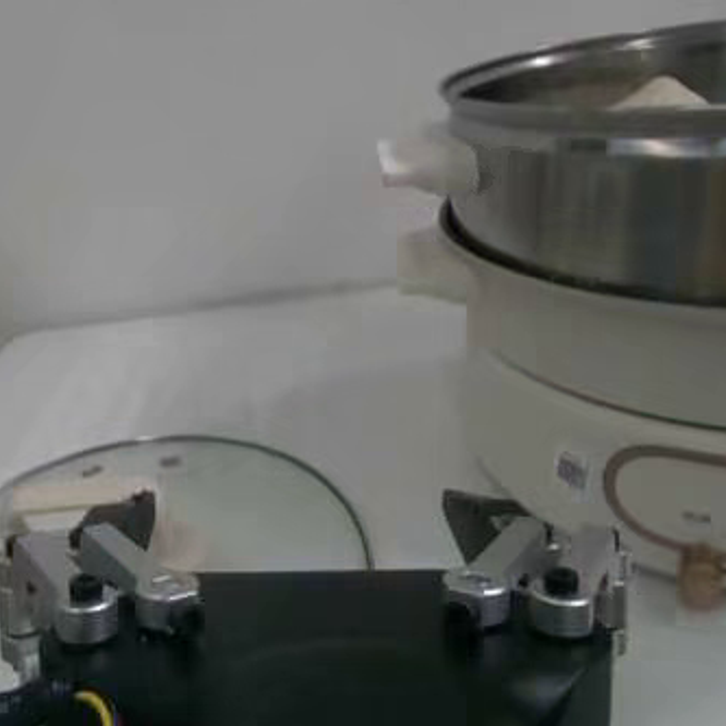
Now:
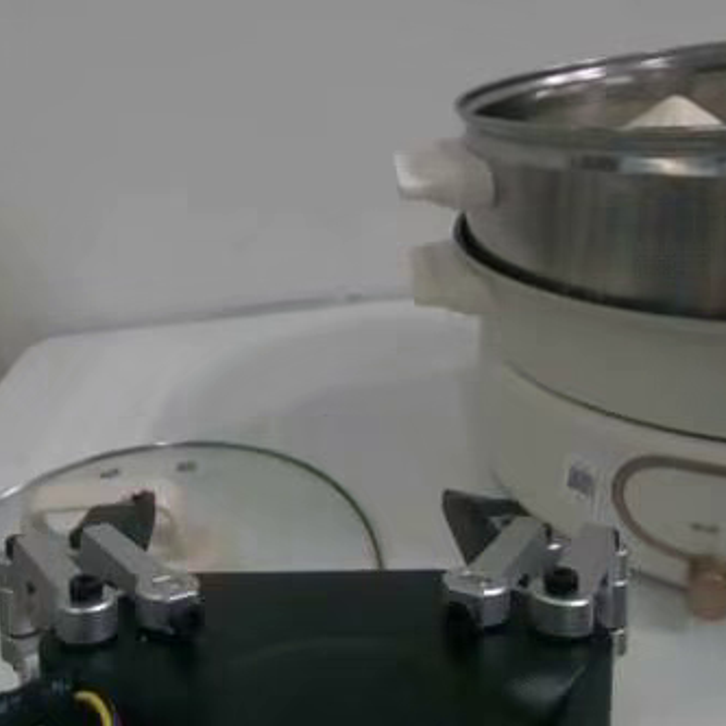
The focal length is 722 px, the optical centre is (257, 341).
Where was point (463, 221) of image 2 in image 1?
[448, 207]
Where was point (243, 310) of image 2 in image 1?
[227, 301]
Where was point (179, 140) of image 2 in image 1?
[159, 128]
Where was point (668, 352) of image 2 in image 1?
[659, 339]
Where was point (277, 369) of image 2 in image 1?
[262, 360]
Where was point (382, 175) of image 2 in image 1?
[366, 162]
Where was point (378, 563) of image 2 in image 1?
[368, 561]
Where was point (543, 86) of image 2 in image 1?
[530, 67]
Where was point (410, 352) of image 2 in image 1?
[397, 341]
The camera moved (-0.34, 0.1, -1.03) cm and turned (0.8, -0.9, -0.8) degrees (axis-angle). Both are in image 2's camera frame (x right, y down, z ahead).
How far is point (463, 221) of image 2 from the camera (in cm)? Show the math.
In image 1: (448, 207)
Lens distortion: small
Corrected for the turn = (448, 207) rotated by (-0.8, 0.9, 0.8) degrees = (461, 220)
Disparity in x = 461 - 463 = -2 px, too small to triangulate
Estimated depth ≈ 40.7 cm
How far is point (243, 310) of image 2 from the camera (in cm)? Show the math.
In image 1: (227, 301)
Lens distortion: small
Corrected for the turn = (227, 301) rotated by (-0.8, 0.9, 0.8) degrees = (239, 311)
Disparity in x = 239 - 243 = -4 px, too small to triangulate
Estimated depth ≈ 74.9 cm
